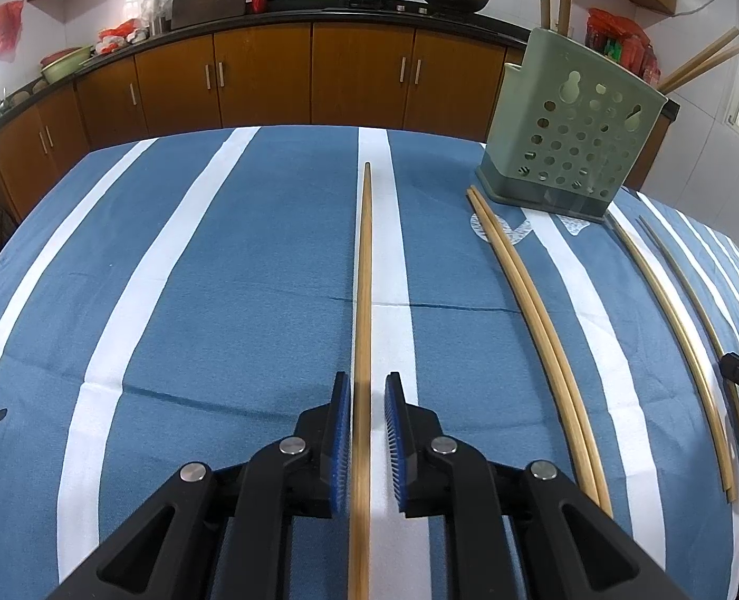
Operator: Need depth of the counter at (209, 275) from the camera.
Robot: 163 millimeters
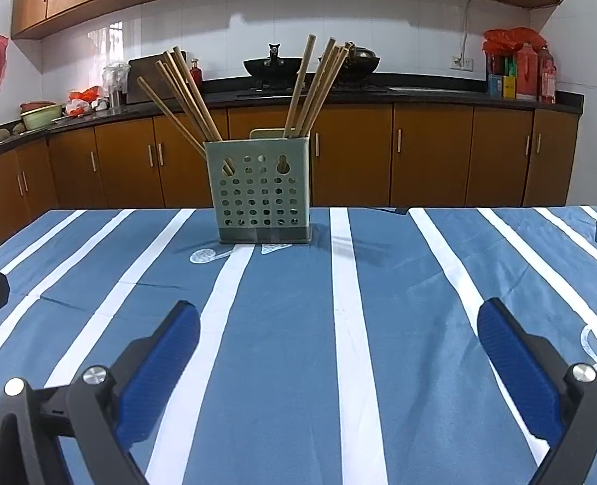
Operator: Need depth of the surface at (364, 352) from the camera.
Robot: 277 millimeters
